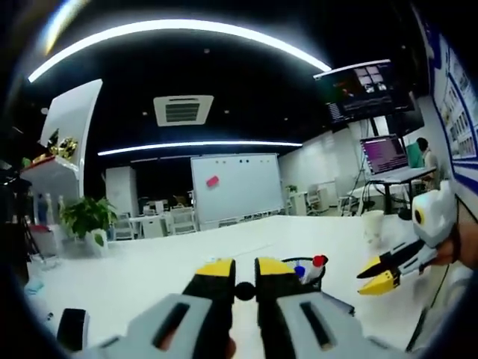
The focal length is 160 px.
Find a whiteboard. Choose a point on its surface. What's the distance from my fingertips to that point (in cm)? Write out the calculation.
Where the fingertips would meet: at (241, 242), depth ≈ 12.4 cm
Whiteboard: at (246, 190), depth ≈ 149.4 cm
Forward = object depth - fingertip depth = 149.4 - 12.4 = 137.0 cm
Right of the fingertips ≈ 2.1 cm
Down from the fingertips ≈ 2.9 cm
Total distance = sqrt(forward^2 + right^2 + down^2) = sqrt(137.0^2 + 2.1^2 + 2.9^2) = 137.0 cm
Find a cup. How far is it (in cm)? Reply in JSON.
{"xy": [372, 218], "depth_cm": 29.9}
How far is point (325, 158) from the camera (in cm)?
486.7
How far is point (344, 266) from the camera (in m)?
0.283
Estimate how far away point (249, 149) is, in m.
5.669
